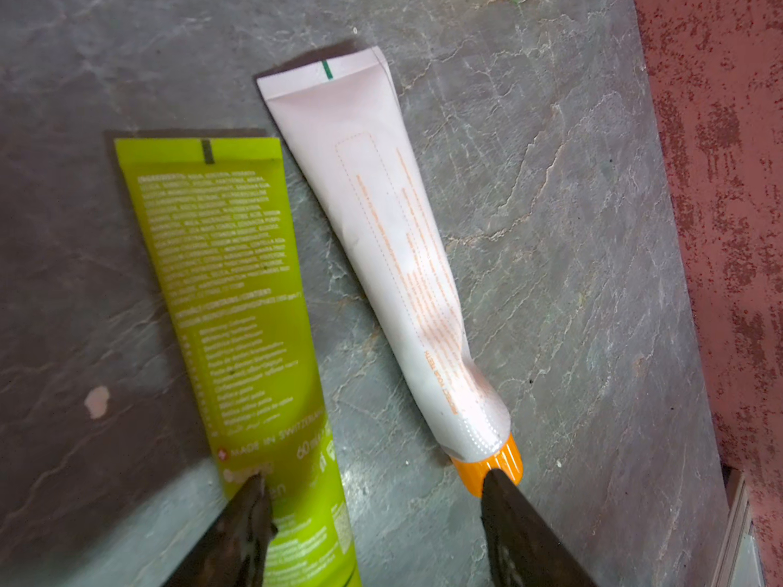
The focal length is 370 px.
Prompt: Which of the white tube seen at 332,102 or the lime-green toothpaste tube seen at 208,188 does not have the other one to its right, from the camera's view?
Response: the white tube

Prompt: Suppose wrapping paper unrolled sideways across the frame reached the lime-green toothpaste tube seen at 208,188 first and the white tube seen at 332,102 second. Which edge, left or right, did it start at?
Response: left

